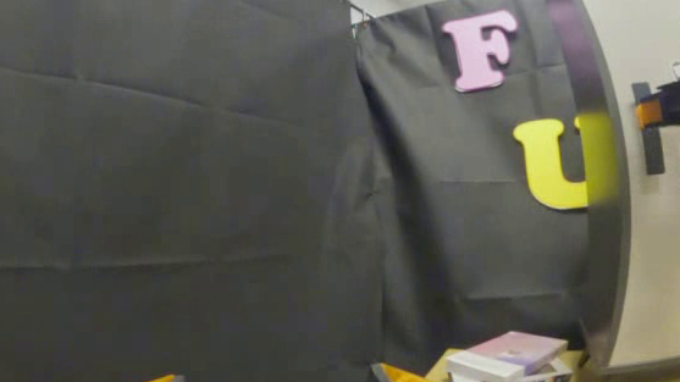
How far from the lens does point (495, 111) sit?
1235 millimetres

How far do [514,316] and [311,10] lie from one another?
4.406ft

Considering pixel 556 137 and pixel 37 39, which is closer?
pixel 37 39

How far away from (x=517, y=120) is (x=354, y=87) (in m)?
0.61

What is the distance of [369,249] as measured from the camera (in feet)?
4.17

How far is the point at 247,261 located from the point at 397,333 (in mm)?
651

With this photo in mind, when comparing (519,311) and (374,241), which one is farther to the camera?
(374,241)

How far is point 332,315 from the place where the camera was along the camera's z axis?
1.09 meters

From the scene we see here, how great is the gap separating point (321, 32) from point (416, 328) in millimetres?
1205

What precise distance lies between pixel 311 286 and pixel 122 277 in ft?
1.76

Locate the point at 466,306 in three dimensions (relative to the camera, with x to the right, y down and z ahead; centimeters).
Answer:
(41.0, 41.0, 112.3)

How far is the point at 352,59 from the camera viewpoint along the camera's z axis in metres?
1.42

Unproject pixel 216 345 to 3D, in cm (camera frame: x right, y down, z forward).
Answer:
(-25.6, 39.6, 76.1)

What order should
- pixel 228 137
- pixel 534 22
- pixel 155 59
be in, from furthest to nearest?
pixel 534 22 → pixel 228 137 → pixel 155 59

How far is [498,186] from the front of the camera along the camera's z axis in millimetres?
1165

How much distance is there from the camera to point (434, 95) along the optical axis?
134.9 cm

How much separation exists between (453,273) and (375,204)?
378mm

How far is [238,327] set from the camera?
0.82 meters

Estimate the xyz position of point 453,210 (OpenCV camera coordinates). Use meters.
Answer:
(0.367, 0.073, 1.205)

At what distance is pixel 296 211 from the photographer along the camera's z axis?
1.02 metres

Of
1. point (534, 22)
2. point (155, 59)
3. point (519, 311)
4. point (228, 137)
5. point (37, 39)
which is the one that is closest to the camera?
point (37, 39)

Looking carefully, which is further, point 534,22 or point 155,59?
point 534,22

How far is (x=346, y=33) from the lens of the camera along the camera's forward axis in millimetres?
1423
